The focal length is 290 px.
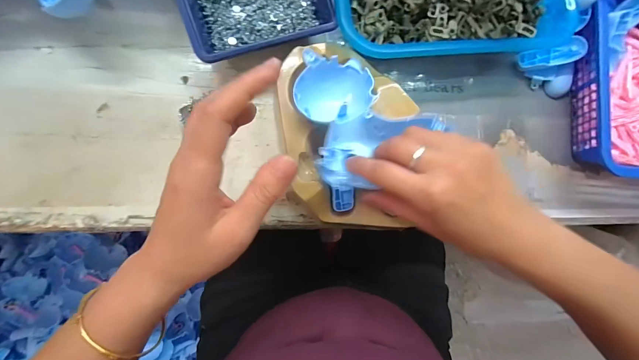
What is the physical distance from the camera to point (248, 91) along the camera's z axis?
0.17 meters

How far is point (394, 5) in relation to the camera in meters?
0.31

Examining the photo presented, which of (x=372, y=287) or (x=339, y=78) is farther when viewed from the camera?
(x=372, y=287)

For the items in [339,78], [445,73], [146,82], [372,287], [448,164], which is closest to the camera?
[448,164]

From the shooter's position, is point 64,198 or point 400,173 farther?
point 64,198

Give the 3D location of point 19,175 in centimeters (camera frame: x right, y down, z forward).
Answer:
(-29.4, -0.4, 29.3)

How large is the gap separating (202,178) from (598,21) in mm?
434

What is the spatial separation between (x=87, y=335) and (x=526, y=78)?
49.0 centimetres

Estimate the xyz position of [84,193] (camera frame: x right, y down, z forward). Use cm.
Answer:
(-23.7, 1.4, 30.0)

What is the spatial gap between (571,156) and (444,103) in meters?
0.17

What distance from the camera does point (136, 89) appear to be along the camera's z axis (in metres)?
0.31

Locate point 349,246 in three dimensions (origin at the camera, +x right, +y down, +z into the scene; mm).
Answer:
(53, 115, 513)

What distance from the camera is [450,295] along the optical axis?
1.02 meters

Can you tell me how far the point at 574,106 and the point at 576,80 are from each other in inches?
1.19

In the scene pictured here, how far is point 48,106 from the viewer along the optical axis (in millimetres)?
298

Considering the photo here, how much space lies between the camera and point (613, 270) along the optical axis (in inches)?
8.67

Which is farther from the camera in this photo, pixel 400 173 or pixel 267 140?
pixel 267 140

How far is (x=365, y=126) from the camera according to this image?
0.902ft

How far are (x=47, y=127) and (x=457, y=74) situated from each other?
1.471 feet

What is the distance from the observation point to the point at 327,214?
0.29 meters

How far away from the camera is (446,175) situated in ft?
0.65

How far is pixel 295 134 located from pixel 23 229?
280mm

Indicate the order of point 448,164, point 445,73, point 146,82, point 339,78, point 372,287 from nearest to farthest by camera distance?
point 448,164, point 339,78, point 146,82, point 445,73, point 372,287
